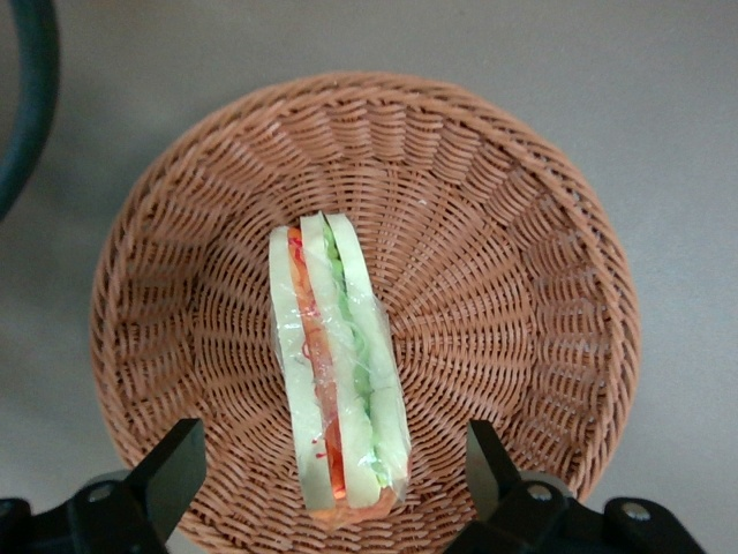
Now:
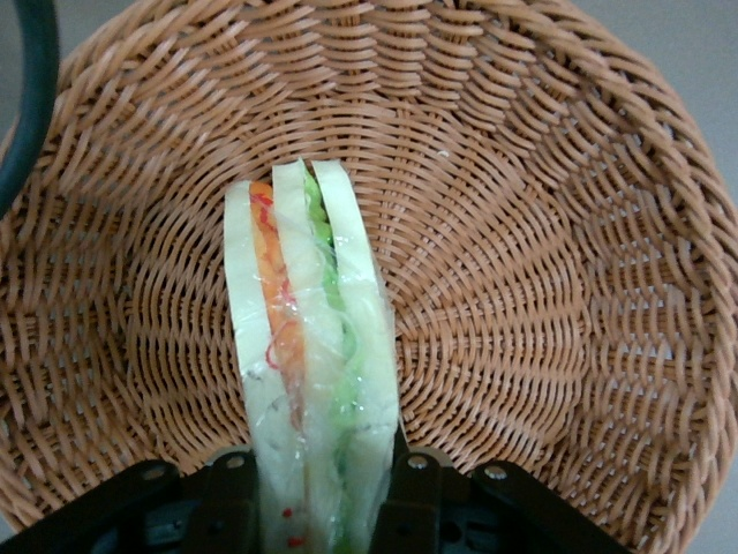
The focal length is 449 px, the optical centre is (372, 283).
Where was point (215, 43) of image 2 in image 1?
[258, 137]
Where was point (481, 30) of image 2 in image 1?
[441, 125]
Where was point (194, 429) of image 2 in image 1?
[244, 404]
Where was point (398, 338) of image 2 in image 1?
[392, 337]
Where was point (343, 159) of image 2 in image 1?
[348, 209]
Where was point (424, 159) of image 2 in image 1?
[408, 207]
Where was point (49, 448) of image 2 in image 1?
[147, 415]
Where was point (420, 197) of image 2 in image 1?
[405, 235]
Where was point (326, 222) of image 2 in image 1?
[339, 259]
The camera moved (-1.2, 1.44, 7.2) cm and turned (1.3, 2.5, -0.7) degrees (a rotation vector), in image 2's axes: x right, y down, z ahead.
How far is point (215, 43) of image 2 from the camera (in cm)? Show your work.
In image 1: (258, 137)
Lens distortion: small
Corrected for the turn = (258, 137) rotated by (-1.3, -2.5, 0.7) degrees = (240, 145)
Shift in y = 145 − 43 = 102 px
Pixels from centre = 145 − 283 = -138 px
Depth = (focal length × move down − pixels from centre × move ahead) ÷ shift = (449 × 1.44 − (-138) × 7.2) ÷ 102 = (646.56 − (-993.6)) ÷ 102 = 1640.16 ÷ 102 = 16.1 cm
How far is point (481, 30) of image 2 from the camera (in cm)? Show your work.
In image 1: (441, 125)
Lens distortion: small
Corrected for the turn = (441, 125) rotated by (-1.3, -2.5, 0.7) degrees = (422, 138)
Shift in y = 138 − 30 = 108 px
Pixels from centre = 138 − 283 = -145 px
Depth = (focal length × move down − pixels from centre × move ahead) ÷ shift = (449 × 1.44 − (-145) × 7.2) ÷ 108 = (646.56 − (-1044)) ÷ 108 = 1690.56 ÷ 108 = 15.7 cm
